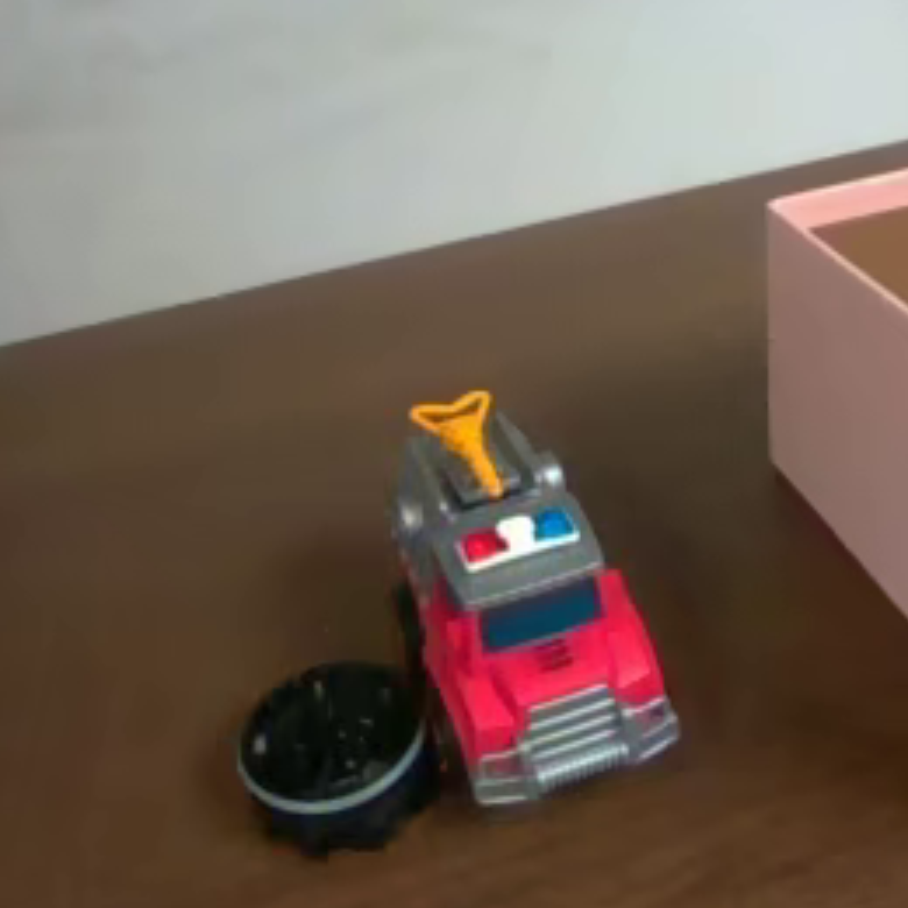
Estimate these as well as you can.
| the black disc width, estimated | 0.05 m. |
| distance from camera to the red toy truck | 0.29 m. |
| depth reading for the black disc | 0.30 m. |
